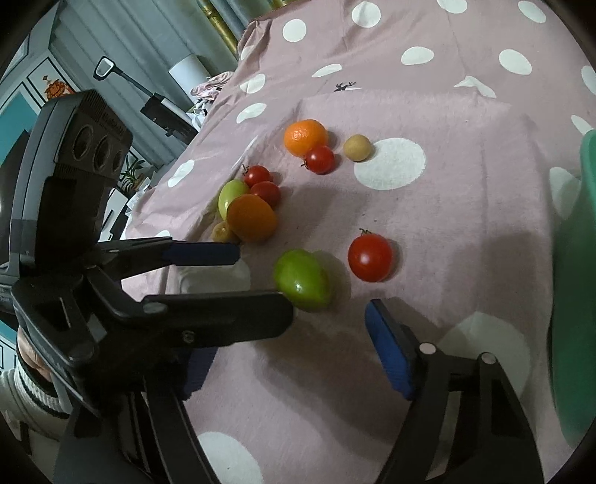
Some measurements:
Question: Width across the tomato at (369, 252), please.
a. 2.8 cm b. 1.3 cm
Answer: a.

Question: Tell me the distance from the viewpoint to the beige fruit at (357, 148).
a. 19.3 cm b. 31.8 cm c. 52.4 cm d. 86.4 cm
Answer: a.

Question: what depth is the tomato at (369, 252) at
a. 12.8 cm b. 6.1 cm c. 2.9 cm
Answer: a.

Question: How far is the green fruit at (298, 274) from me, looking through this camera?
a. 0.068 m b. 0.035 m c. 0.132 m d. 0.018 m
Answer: c.

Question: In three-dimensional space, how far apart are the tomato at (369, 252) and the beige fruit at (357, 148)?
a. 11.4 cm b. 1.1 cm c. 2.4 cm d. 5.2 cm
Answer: a.

